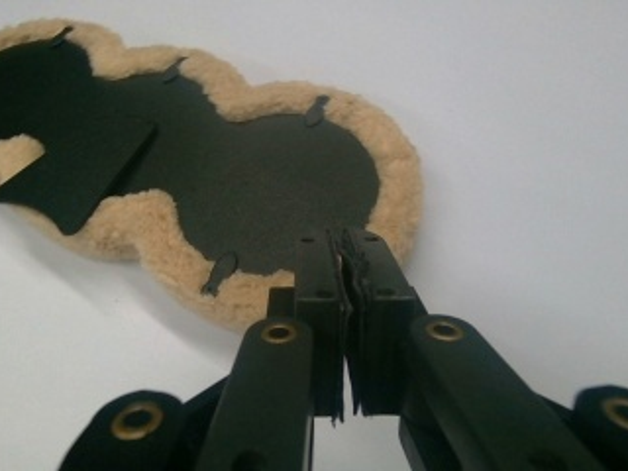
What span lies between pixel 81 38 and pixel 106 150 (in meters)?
0.096

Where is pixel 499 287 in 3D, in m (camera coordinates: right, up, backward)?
(0.081, -0.023, -0.188)

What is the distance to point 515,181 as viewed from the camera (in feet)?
0.710

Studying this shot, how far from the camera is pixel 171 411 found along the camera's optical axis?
0.059 meters

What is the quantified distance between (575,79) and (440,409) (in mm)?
259

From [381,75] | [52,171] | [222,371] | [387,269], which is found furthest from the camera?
[381,75]

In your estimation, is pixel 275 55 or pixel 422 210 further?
pixel 275 55

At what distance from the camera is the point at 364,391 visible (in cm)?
8.3

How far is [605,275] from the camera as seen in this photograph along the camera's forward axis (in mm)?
189

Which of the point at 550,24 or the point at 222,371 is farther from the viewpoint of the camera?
the point at 550,24

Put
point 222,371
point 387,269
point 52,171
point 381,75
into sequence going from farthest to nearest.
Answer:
point 381,75, point 52,171, point 222,371, point 387,269

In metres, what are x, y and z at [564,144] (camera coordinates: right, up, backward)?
(0.131, 0.048, -0.227)

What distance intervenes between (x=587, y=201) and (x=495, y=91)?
0.270 ft

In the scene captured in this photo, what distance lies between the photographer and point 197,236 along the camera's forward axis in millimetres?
185

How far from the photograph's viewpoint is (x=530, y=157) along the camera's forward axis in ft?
0.732

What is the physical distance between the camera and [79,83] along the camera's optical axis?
0.761ft

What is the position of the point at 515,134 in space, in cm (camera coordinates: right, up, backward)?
(10.8, 5.4, -23.2)

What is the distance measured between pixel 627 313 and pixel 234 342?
0.539ft

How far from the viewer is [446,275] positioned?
0.628ft

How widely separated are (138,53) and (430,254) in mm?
193

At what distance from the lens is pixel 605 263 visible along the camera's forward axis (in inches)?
7.55

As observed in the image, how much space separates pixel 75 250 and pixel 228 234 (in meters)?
0.074

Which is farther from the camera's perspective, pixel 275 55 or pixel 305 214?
pixel 275 55
